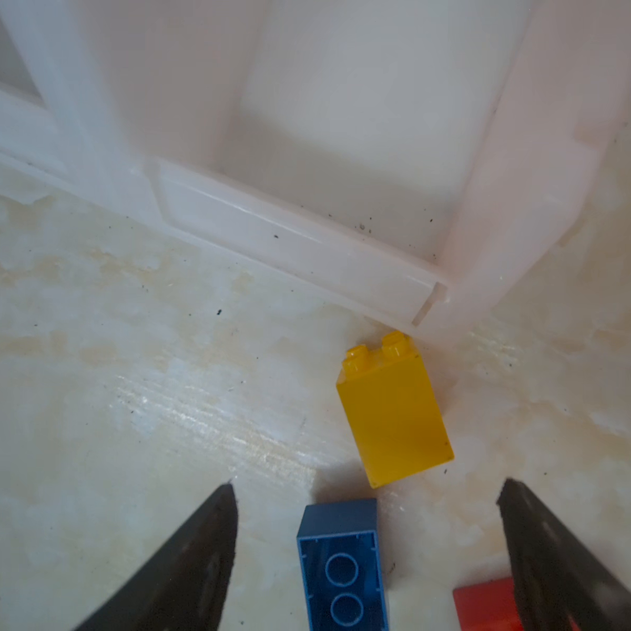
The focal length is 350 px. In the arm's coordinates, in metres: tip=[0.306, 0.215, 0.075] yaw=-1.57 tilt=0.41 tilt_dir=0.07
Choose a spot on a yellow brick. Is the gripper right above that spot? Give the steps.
Yellow brick: pixel (392, 420)
Where the gripper would land: (366, 443)
Gap right in the image ≈ 0.010 m
Gap up in the image ≈ 0.008 m
Image right, in the arm's axes = (cos(yaw), sin(yaw)) = (cos(-1.57), sin(-1.57)) = (0.001, -1.000)
Image up, in the arm's axes = (-sin(yaw), cos(yaw)) = (1.000, 0.001)
Move = gap right × image right + gap up × image up = 0.010 × (0.001, -1.000) + 0.008 × (1.000, 0.001) = (0.008, -0.010) m
Goal = tip + move = (0.306, 0.215) + (0.008, -0.010) = (0.314, 0.205) m
Length of the move = √(0.008² + (-0.010)²) = 0.013 m
Lined up (within 0.02 m)? 0.013 < 0.02, so yes
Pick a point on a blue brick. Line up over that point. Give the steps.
Blue brick: pixel (343, 568)
Where the gripper would land: (366, 443)
Gap right in the image ≈ -0.009 m
Gap up in the image ≈ -0.052 m
Image right, in the arm's axes = (cos(yaw), sin(yaw)) = (cos(-1.57), sin(-1.57)) = (0.001, -1.000)
Image up, in the arm's axes = (-sin(yaw), cos(yaw)) = (1.000, 0.001)
Move = gap right × image right + gap up × image up = -0.009 × (0.001, -1.000) + (-0.052) × (1.000, 0.001) = (-0.052, 0.009) m
Goal = tip + move = (0.306, 0.215) + (-0.052, 0.009) = (0.254, 0.224) m
Length of the move = √((-0.052)² + 0.009²) = 0.053 m
Lined up to begin with (within 0.02 m)? 0.053 ≥ 0.02, so no
